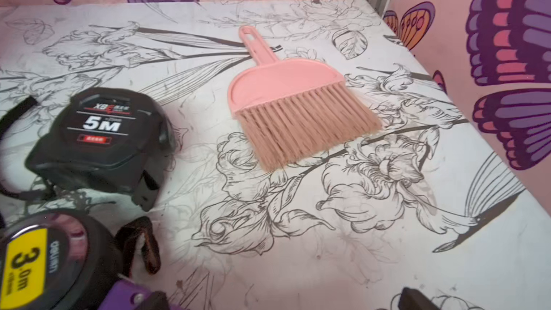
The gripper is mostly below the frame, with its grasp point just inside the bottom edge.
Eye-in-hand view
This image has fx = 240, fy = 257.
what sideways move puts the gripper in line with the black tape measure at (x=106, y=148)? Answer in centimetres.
10.7 left
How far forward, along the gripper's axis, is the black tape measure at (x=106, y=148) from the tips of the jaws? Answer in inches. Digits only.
2.8
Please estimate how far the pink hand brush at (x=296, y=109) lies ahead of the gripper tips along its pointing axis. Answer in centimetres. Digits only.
15.5
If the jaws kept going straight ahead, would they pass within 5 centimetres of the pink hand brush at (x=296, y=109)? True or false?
True.
